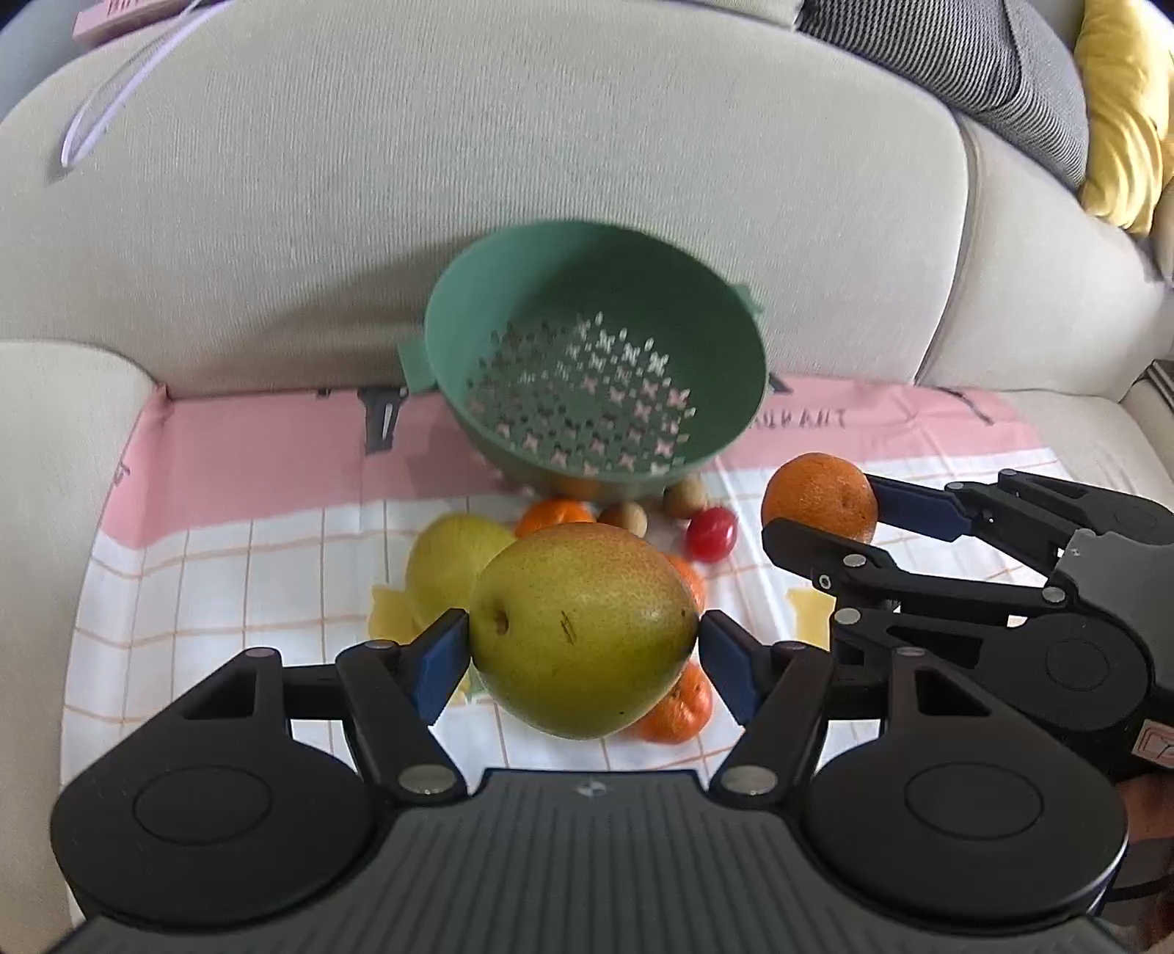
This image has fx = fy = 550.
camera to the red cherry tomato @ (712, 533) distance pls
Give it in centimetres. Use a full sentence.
The camera sees the red cherry tomato @ (712, 533) at a depth of 30.0 cm.

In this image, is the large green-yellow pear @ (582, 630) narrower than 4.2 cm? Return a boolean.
false

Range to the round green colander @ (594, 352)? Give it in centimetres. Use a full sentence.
Seen from the camera, the round green colander @ (594, 352) lies at a depth of 38.8 cm.

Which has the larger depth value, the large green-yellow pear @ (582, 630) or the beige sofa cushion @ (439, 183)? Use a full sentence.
Between the large green-yellow pear @ (582, 630) and the beige sofa cushion @ (439, 183), the more distant from the lens is the beige sofa cushion.

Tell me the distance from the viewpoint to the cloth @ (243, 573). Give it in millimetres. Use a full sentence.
From where the picture was taken, the cloth @ (243, 573) is about 262 mm away.

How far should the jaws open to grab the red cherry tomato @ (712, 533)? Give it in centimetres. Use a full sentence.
The real-world width of the red cherry tomato @ (712, 533) is close to 3.0 cm.

